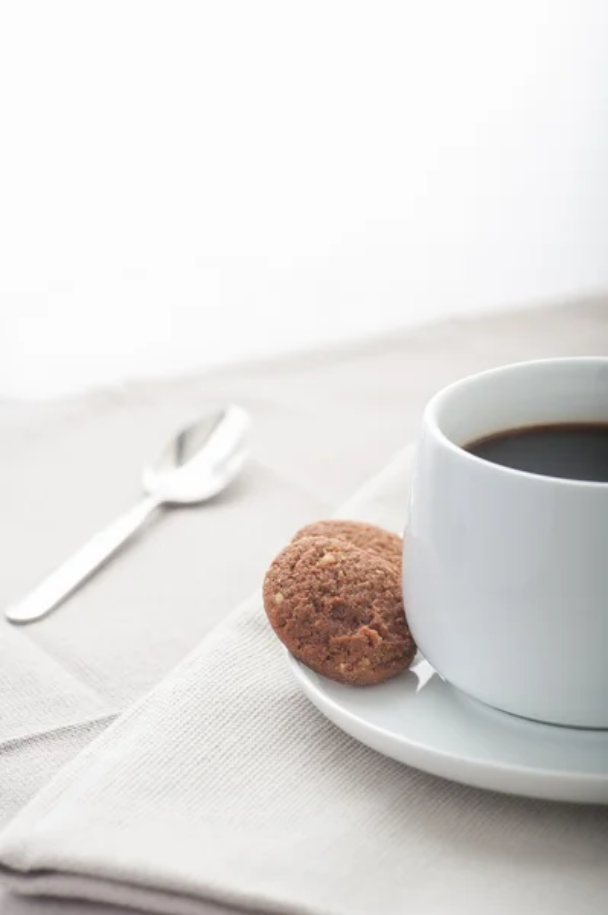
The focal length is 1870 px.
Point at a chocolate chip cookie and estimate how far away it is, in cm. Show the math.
Position in the image: (339, 610)
Edges: (281, 552), (401, 670)
Span in pixels = sqrt((401 - 281)**2 + (670 - 552)**2) = 168 px
Physical span ~ 4.4 cm
Distance = focal length * physical span / span in pixels = 1870 * 4.4 / 168 = 49.0 cm
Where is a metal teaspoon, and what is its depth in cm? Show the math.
Position in the image: (162, 485)
Edges: (9, 619), (247, 418)
Span in pixels = sqrt((247 - 9)**2 + (619 - 418)**2) = 312 px
Physical span ~ 10.8 cm
Distance = focal length * physical span / span in pixels = 1870 * 10.8 / 312 = 64.7 cm
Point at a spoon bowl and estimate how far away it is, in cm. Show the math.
Position in the image: (200, 459)
Edges: (154, 496), (249, 418)
Span in pixels = sqrt((249 - 154)**2 + (496 - 418)**2) = 123 px
Physical span ~ 4.3 cm
Distance = focal length * physical span / span in pixels = 1870 * 4.3 / 123 = 65.4 cm
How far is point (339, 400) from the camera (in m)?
0.74
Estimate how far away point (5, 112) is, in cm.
83.5
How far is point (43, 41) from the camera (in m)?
0.83
